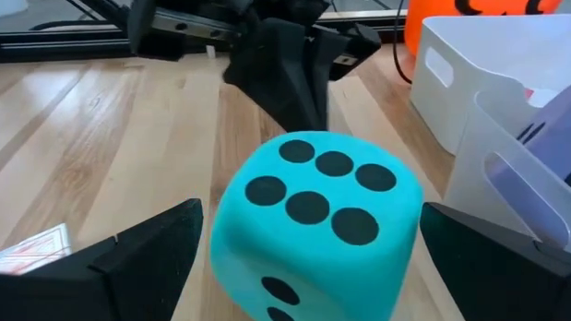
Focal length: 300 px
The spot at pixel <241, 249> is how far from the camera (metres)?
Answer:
Roughly 0.097 metres.
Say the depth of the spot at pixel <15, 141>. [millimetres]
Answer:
The camera is 283 millimetres from the spot at pixel <15, 141>.
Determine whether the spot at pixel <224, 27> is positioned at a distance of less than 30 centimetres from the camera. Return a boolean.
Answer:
true
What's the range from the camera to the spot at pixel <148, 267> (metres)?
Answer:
Maybe 0.073 metres.
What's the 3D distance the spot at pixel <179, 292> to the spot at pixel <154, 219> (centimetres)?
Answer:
approx 2.4 centimetres
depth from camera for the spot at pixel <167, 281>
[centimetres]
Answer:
About 8.2 centimetres.
